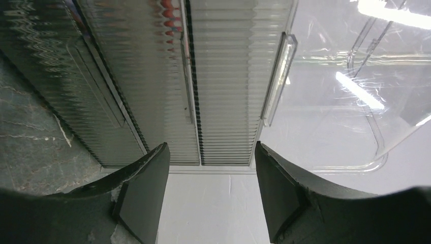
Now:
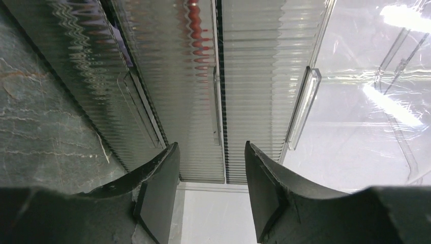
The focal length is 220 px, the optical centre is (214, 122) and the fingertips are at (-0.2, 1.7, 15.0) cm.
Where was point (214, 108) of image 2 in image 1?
[183, 80]
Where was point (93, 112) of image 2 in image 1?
[44, 86]
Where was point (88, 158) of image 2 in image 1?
[43, 141]
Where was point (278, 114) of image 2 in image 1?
[254, 87]
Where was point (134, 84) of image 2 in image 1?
[90, 51]
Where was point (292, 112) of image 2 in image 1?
[267, 85]
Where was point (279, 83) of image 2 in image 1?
[256, 52]
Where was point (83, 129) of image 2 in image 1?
[34, 108]
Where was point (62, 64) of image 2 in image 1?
out of view
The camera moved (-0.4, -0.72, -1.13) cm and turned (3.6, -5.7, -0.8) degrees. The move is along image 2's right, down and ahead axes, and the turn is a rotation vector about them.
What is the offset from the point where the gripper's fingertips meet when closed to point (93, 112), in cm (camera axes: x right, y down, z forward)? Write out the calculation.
In image 1: (44, 86)
Lens distortion: small
With the camera's turn undone = (44, 86) rotated by (-3.6, 5.7, 0.8) degrees = (78, 100)
Parallax in x = 78 - 93 = -15 px
Pixels from centre = 78 - 214 = -136 px
Depth = (focal length * move right - pixels from centre * move ahead) / parallax = (220 * (-0.4) - (-136) * (-1.13)) / (-15) = (-88 - 153.68) / (-15) = -241.68 / (-15) = 16.1 cm
Right of the camera = (x - centre x) * depth / focal length = (93 - 214) * 16.1 / 220 = -8.9 cm
Down from the camera = (y - centre y) * depth / focal length = (112 - 122) * 16.1 / 220 = -0.7 cm
From the fingertips = (right, down, depth) - fingertips = (-8.9, -0.7, 16.1) - (-0.2, 1.7, 15.0) = (-8.7, -2.4, 1.1) cm
Would closing now pinch that exact spot? no
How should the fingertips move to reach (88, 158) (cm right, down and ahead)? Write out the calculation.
In image 1: (43, 141)
Lens distortion: small
With the camera's turn undone = (43, 141) rotated by (-3.6, 5.7, 0.8) degrees = (74, 151)
Parallax in x = 74 - 88 = -14 px
Pixels from centre = 74 - 214 = -140 px
Depth = (focal length * move right - pixels from centre * move ahead) / parallax = (220 * (-0.4) - (-140) * (-1.13)) / (-14) = (-88 - 158.2) / (-14) = -246.2 / (-14) = 17.6 cm
Right of the camera = (x - centre x) * depth / focal length = (88 - 214) * 17.6 / 220 = -10.1 cm
Down from the camera = (y - centre y) * depth / focal length = (158 - 122) * 17.6 / 220 = 2.9 cm
From the fingertips = (right, down, depth) - fingertips = (-10.1, 2.9, 17.6) - (-0.2, 1.7, 15.0) = (-9.9, 1.2, 2.6) cm
Would closing now pinch that exact spot? no
